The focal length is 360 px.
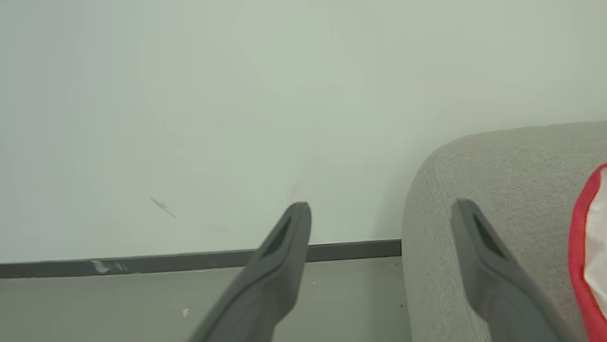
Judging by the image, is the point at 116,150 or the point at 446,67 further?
the point at 116,150

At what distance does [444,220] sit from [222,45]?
15.37 inches

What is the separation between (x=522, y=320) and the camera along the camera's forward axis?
0.059 metres

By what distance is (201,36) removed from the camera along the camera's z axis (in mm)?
531

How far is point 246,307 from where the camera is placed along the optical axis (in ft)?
0.238

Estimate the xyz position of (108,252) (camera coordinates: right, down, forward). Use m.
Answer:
(-0.402, 0.171, 0.798)

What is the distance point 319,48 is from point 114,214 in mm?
512

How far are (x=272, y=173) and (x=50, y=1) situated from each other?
0.379 metres

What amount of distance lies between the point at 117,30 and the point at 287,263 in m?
0.568

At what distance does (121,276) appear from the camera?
2.675 ft

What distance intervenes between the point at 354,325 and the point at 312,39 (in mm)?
462

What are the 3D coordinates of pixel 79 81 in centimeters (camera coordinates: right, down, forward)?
(-33.2, -13.4, 59.8)

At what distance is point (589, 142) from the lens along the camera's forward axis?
0.329 metres

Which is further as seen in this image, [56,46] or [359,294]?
[359,294]

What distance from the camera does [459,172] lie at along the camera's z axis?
0.358 m

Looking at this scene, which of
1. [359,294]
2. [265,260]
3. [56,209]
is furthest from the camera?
[56,209]

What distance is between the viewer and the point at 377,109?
1.788ft

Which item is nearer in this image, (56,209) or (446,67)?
(446,67)

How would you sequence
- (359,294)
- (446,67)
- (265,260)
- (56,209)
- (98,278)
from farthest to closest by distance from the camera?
1. (98,278)
2. (56,209)
3. (359,294)
4. (446,67)
5. (265,260)

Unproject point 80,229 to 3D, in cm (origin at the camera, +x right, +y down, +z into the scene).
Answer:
(-43.8, 11.8, 77.2)

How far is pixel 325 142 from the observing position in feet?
1.935

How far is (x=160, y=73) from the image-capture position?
1.874ft

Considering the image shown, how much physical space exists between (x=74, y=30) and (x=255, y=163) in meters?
0.307
